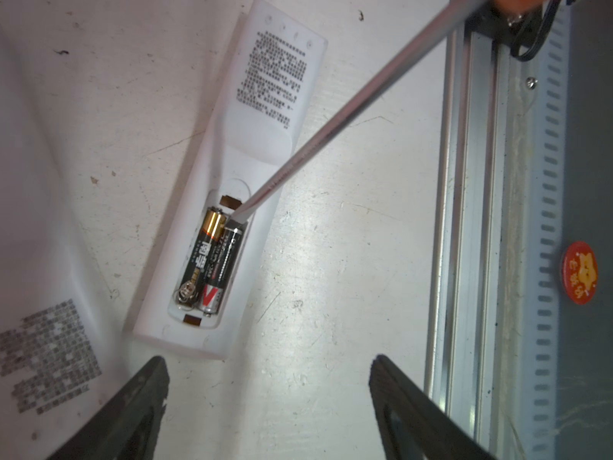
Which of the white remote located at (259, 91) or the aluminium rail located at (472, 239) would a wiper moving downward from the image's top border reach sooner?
the white remote

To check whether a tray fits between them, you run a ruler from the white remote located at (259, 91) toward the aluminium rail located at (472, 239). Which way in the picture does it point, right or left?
right

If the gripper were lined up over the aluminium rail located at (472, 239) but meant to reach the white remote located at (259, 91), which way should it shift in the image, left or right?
left

